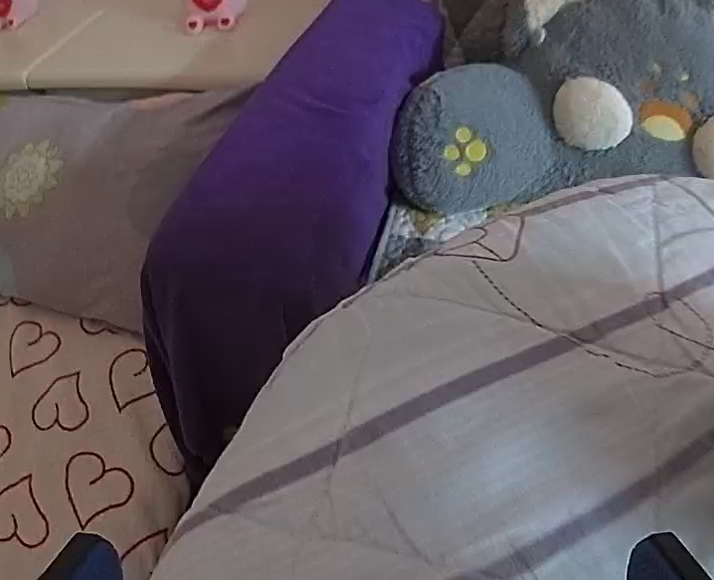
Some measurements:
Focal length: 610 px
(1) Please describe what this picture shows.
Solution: The picture shows a bed with a heart-patterned sheet, a pale striped cover, a purple pillow-like item, a grey floral pillow and a fluffy grey soft toy, with small pink figures on a pale surface behind.
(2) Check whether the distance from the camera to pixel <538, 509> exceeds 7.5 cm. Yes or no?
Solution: Yes
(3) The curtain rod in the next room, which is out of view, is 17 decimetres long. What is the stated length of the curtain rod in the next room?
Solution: The curtain rod is stated to be 17 decimetres long.
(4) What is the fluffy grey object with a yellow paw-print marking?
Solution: A plush toy
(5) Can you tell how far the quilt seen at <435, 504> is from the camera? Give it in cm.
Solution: 17.7 cm
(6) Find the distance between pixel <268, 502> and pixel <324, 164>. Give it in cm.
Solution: 40.0 cm
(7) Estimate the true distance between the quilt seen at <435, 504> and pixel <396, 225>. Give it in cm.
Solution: 58.2 cm
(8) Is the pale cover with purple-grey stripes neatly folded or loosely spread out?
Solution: Loosely spread out
